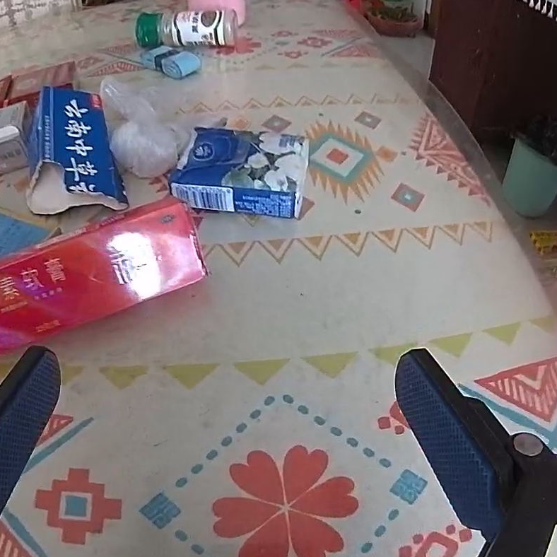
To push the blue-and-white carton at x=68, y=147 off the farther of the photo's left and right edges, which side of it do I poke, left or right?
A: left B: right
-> A
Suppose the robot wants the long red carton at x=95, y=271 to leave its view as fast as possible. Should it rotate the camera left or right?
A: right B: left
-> A
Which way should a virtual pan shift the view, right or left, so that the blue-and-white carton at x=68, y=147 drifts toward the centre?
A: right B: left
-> B
